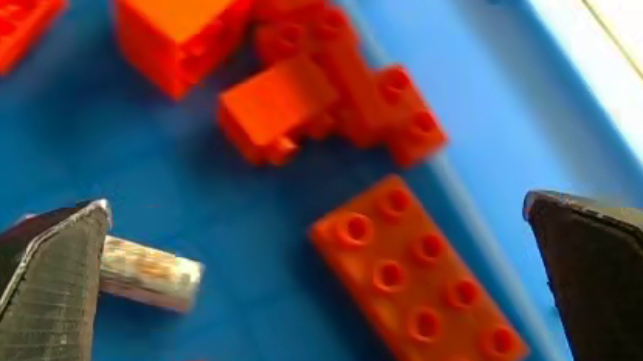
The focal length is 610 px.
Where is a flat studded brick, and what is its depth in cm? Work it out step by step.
Pixel: (419, 295)
Endpoints: (373, 329), (463, 262)
Span in the image = √((463 − 373)² + (329 − 262)²) = 112 px
True span ≈ 3.0 cm
Distance from the camera = focal length × true span / span in the image = 610 × 3.0 / 112 = 16.3 cm
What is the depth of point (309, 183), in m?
0.18
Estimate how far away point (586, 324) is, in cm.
8.3
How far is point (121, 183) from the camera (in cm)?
16.9
